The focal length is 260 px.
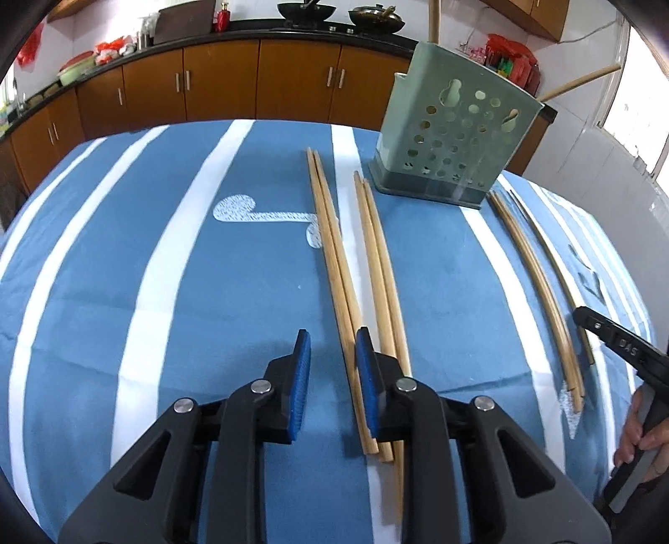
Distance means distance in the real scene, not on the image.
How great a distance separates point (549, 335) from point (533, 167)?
197.7 centimetres

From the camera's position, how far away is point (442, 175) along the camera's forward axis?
21.2 centimetres

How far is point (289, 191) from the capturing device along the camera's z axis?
8.00 inches

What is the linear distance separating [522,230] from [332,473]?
11.61 inches

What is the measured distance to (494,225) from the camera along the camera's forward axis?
0.235 m

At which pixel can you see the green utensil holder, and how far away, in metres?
(454, 137), 0.179 metres

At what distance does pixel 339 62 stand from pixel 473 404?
4.344ft

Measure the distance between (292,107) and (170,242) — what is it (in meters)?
1.229

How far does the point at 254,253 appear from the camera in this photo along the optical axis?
0.523ft

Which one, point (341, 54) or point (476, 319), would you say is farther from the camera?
point (341, 54)

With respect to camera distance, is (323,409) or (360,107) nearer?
(323,409)

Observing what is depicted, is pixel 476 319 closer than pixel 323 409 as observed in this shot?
No

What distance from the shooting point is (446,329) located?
148mm

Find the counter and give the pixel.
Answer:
(237, 29)

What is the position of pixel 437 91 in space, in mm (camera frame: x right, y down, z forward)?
(76, -132, 144)

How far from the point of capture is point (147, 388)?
3.78 inches

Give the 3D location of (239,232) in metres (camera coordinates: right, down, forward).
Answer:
(-0.064, -0.027, 0.168)

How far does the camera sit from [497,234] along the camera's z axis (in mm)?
225

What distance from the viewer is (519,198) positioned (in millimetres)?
305
